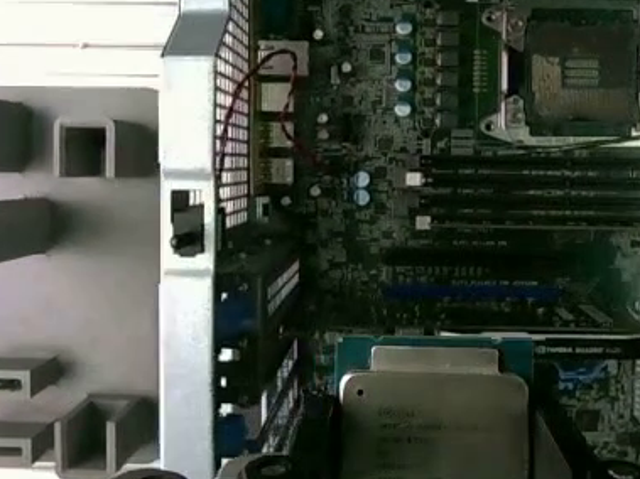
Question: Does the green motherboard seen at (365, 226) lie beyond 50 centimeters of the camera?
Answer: No.

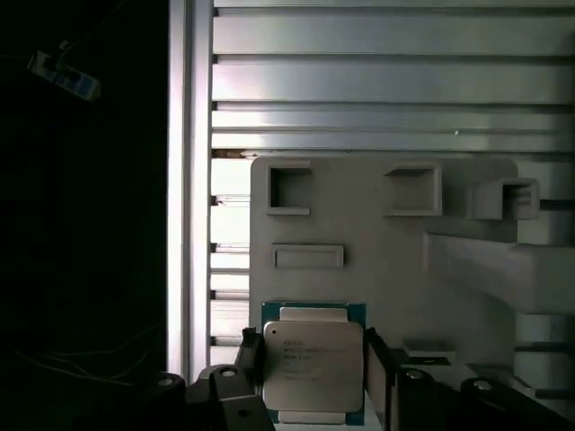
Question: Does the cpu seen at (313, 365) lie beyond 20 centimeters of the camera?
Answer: No.

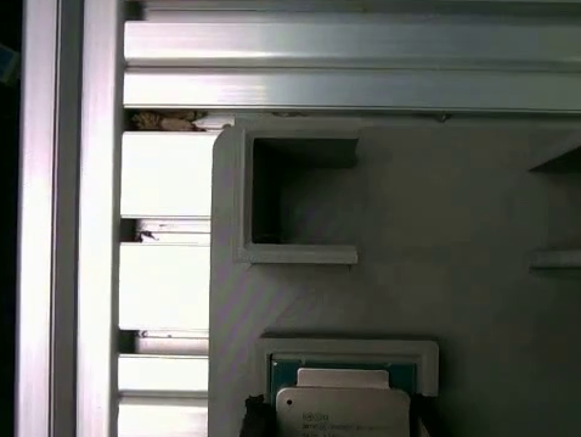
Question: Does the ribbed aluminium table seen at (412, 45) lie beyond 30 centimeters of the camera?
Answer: No.

